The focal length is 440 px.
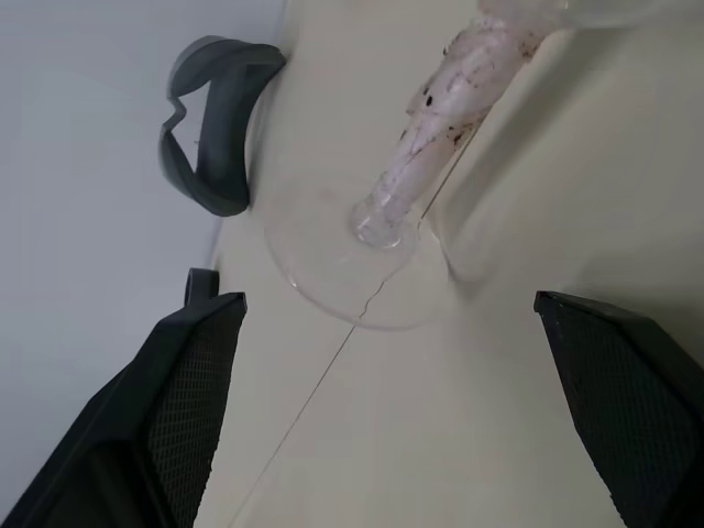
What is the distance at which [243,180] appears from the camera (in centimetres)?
44.5

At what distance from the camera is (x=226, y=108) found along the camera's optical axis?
0.41 m

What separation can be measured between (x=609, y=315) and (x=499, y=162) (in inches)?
2.83

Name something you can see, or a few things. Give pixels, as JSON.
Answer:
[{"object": "wine glass", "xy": [439, 111]}]

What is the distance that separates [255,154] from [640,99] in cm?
39.1

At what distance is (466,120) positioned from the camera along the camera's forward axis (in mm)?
111

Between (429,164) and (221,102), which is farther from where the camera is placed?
(221,102)

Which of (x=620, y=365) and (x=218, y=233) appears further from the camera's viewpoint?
(x=218, y=233)

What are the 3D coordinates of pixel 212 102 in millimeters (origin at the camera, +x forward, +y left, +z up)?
(413, 132, 157)

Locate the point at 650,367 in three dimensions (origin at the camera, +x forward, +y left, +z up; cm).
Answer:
(6.4, -4.5, -1.5)

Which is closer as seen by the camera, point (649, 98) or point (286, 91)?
point (649, 98)

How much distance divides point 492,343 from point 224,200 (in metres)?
0.34

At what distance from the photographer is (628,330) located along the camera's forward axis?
0.232 ft

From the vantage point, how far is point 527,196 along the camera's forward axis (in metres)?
0.12

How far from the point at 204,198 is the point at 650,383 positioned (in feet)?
1.28

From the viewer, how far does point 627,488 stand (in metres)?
0.07

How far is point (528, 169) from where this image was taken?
0.12 metres

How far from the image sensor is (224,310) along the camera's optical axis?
0.279 ft
